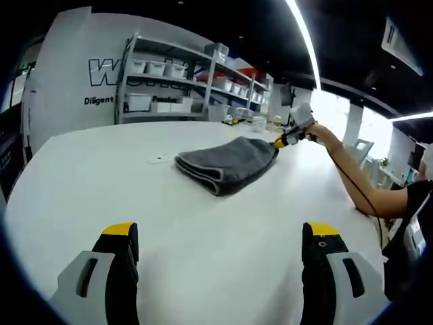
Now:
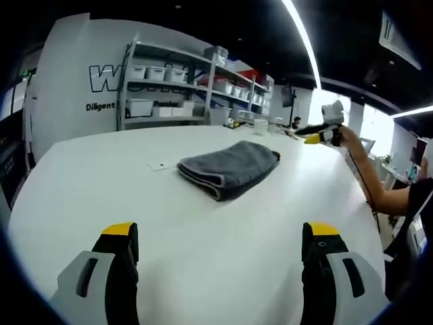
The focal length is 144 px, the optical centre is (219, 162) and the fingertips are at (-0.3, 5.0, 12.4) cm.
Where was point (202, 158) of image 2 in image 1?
[201, 152]
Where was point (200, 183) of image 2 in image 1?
[199, 177]
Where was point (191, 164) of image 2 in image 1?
[190, 158]
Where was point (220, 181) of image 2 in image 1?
[219, 176]
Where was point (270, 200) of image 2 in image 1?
[268, 196]
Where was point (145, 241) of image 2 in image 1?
[144, 234]
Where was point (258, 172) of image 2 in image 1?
[257, 167]
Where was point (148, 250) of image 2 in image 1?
[147, 243]
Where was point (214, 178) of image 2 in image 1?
[213, 172]
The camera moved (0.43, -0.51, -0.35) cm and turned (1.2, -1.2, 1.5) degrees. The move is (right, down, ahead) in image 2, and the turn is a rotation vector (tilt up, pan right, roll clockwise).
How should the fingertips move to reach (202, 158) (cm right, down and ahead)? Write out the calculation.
In image 1: (201, 152)
Lens distortion: small
Without the rotation = (201, 152) rotated by (-1.2, 1.2, -1.5) degrees = (204, 155)
Parallax in y = 155 − 158 = -3 px, too small to triangulate
Depth by eye ≈ 36.7 cm
Right of the camera ≈ -4.2 cm
Down from the camera ≈ -1.2 cm
Offset = (right, down, depth) − fingertips = (-4.2, -1.2, 36.7) − (-0.3, 5.0, 12.4) = (-3.9, -6.2, 24.3) cm
Would the fingertips close on that exact spot? no
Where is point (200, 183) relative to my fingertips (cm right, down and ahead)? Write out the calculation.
In image 1: (199, 177)
Lens distortion: small
Without the rotation = (199, 177) rotated by (-1.2, 1.2, -1.5) degrees = (202, 180)
Parallax in y = 180 − 183 = -3 px, too small to triangulate
Depth by eye ≈ 28.1 cm
Right of the camera = (x − centre x) × depth / focal length = (200 − 219) × 28.1 / 144 = -3.7 cm
Down from the camera = (y − centre y) × depth / focal length = (183 − 162) × 28.1 / 144 = 4.1 cm
Offset = (right, down, depth) − fingertips = (-3.7, 4.1, 28.1) − (-0.3, 5.0, 12.4) = (-3.4, -0.9, 15.7) cm
Would the fingertips close on that exact spot? no
